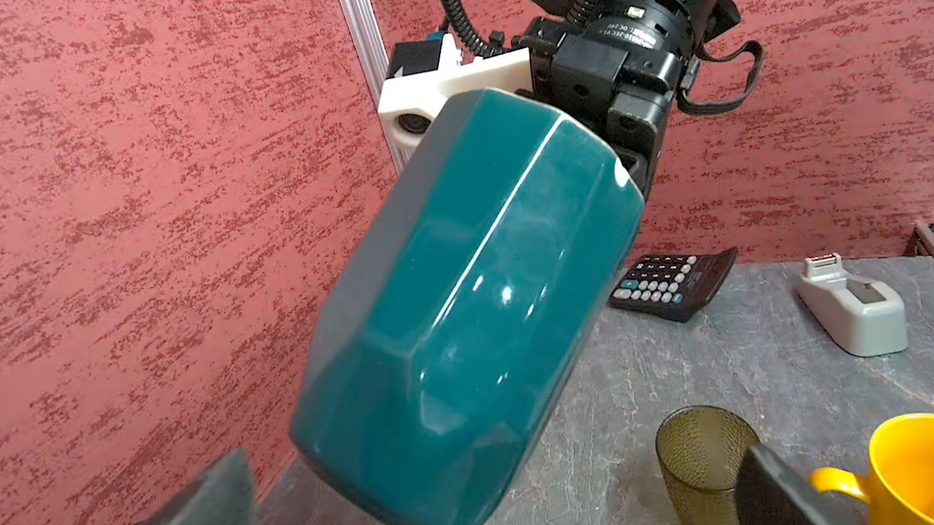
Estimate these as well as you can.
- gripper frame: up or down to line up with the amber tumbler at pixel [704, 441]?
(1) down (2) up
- 1
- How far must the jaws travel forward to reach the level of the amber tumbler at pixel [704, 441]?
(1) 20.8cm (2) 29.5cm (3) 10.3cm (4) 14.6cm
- 1
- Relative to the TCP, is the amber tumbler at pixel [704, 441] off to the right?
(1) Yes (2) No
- 1
